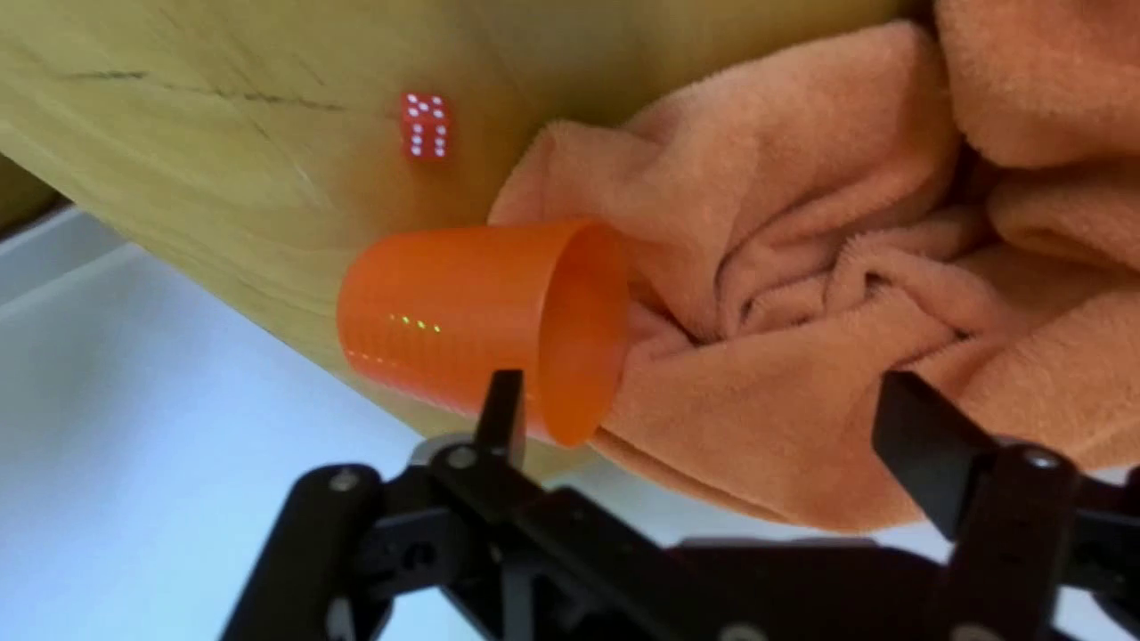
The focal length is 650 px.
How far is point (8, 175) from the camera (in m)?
1.029
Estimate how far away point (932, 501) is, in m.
0.134
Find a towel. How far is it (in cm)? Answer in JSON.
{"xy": [802, 179], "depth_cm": 23.4}
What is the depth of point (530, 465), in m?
0.427
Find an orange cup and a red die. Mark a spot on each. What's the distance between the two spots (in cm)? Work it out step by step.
Orange cup: pixel (445, 302), depth ≈ 19.8 cm
Red die: pixel (425, 125), depth ≈ 20.0 cm
Offset in the image plane ≈ 5.4 cm
Depth offset = 20.0 - 19.8 = 0.2 cm
Straight-line distance = √(offset in the image plane² + depth offset²) = √(5.4² + 0.2²) = 5.4 cm
